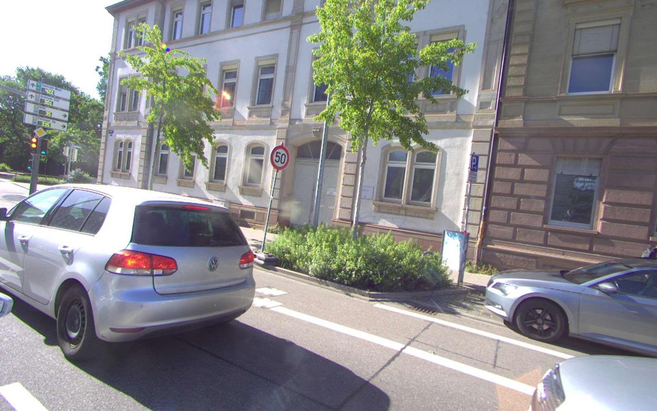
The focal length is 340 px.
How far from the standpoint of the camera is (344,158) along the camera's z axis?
1333 cm

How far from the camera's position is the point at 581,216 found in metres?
9.52

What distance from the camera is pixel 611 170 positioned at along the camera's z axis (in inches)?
357

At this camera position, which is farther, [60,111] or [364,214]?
[60,111]

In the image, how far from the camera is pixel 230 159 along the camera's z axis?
16535 millimetres

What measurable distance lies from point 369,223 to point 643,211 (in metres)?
7.68

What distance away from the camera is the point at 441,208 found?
11355 mm

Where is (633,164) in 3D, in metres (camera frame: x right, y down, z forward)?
(7.92, -1.26, 8.81)

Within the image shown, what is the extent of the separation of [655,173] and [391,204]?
23.2 feet

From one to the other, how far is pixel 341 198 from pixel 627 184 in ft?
28.0

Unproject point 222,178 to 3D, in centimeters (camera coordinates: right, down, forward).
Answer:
(-545, -175, 1716)

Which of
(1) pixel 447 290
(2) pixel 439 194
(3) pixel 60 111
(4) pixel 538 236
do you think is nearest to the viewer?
(1) pixel 447 290

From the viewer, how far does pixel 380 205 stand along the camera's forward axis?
40.6 feet

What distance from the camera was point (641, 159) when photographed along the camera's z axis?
8.75 metres

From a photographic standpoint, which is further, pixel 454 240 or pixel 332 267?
pixel 454 240

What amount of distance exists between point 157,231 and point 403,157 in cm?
1048

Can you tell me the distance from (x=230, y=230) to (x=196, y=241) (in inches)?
18.7

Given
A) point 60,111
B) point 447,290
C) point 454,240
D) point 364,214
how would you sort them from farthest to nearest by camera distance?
point 60,111 > point 364,214 > point 454,240 > point 447,290

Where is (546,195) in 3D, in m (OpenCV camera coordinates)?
(6.27, -0.55, 9.77)

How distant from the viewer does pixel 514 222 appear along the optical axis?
33.2ft

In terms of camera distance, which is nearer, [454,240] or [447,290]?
[447,290]

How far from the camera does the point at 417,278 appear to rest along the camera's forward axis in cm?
729

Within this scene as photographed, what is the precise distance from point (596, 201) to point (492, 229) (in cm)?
273
